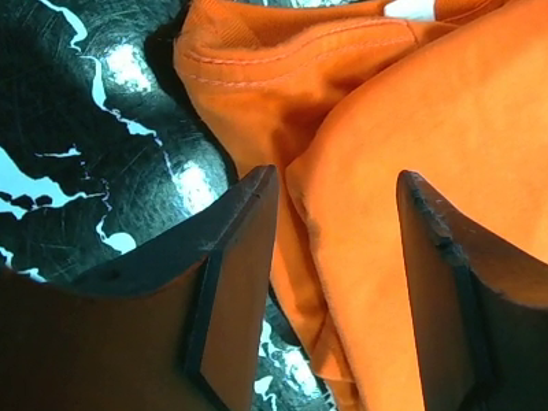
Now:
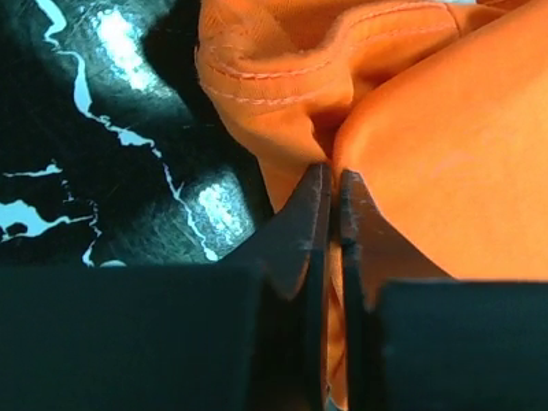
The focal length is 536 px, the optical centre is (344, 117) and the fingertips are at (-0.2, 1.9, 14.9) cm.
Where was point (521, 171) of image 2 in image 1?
[474, 164]
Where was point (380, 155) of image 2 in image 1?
[349, 147]
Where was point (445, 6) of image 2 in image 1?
[405, 22]
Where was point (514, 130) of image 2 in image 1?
[469, 128]
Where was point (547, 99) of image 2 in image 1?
[497, 101]
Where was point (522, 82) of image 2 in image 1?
[471, 86]
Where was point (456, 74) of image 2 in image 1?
[415, 78]
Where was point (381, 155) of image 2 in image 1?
[350, 147]
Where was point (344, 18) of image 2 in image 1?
[312, 29]
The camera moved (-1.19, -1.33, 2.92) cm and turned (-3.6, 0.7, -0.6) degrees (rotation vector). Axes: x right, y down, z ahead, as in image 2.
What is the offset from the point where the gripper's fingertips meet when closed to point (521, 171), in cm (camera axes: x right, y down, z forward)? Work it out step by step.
Same point in image 1: (474, 164)
Lens distortion: small
Corrected for the turn = (474, 164) rotated by (3.6, -0.7, 0.6) degrees = (466, 131)
Disparity in x = 466 - 521 = -55 px
Pixels from centre = 466 - 344 = 122 px
Depth = (focal length * move right - pixels from centre * move ahead) / disparity = (536 * (-1.19) - 122 * 2.92) / (-55) = (-637.84 - 356.24) / (-55) = -994.08 / (-55) = 18.1 cm
Right of the camera = (x - centre x) * depth / focal length = (521 - 344) * 18.1 / 536 = 6.0 cm
Down from the camera = (y - centre y) * depth / focal length = (171 - 117) * 18.1 / 536 = 1.8 cm
Offset = (right, down, depth) - fingertips = (6.0, 1.8, 18.1) - (-0.2, 1.9, 14.9) = (6.2, -0.1, 3.2) cm
Is that point where the fingertips would close? no
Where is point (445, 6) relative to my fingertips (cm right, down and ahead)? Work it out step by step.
Same point in image 1: (405, 22)
Lens distortion: small
Corrected for the turn = (405, 22) rotated by (3.6, -0.7, 0.6) degrees = (400, -12)
Disparity in x = 400 - 445 = -45 px
Pixels from centre = 400 - 344 = 56 px
Depth = (focal length * move right - pixels from centre * move ahead) / disparity = (536 * (-1.19) - 56 * 2.92) / (-45) = (-637.84 - 163.52) / (-45) = -801.36 / (-45) = 17.8 cm
Right of the camera = (x - centre x) * depth / focal length = (445 - 344) * 17.8 / 536 = 3.4 cm
Down from the camera = (y - centre y) * depth / focal length = (6 - 117) * 17.8 / 536 = -3.7 cm
Offset = (right, down, depth) - fingertips = (3.4, -3.7, 17.8) - (-0.2, 1.9, 14.9) = (3.6, -5.6, 2.9) cm
Is that point where the fingertips would close? no
